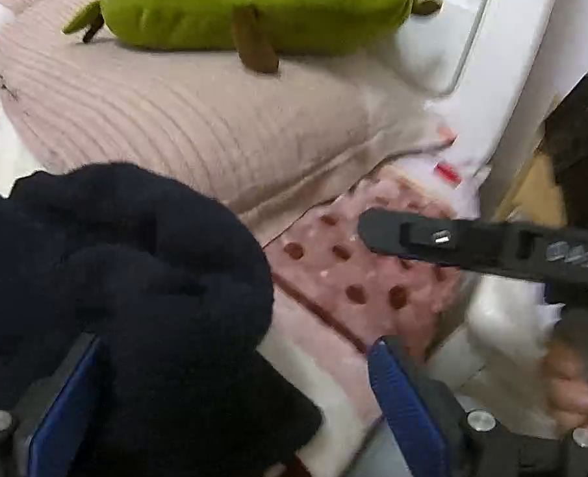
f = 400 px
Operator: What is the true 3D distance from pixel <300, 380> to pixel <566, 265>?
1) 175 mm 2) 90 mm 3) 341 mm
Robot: 1)
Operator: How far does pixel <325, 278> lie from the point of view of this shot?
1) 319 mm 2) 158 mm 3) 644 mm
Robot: 1)
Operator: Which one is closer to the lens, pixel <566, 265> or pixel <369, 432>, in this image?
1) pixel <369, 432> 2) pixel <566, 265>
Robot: 2)
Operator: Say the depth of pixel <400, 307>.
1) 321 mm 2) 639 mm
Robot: 1)
